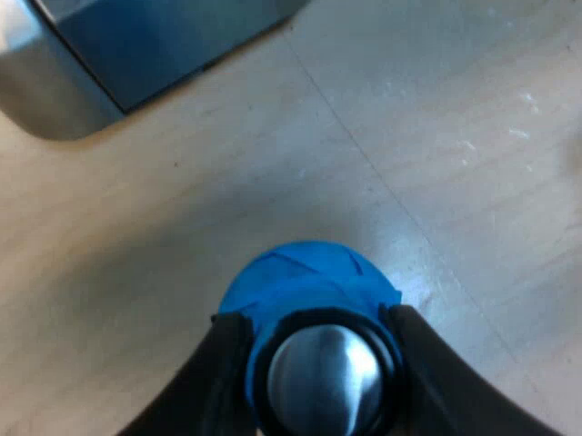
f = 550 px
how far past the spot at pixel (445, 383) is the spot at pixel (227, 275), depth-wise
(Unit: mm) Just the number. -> 70
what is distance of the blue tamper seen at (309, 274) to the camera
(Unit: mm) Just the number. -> 136
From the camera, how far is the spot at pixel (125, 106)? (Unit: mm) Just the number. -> 135
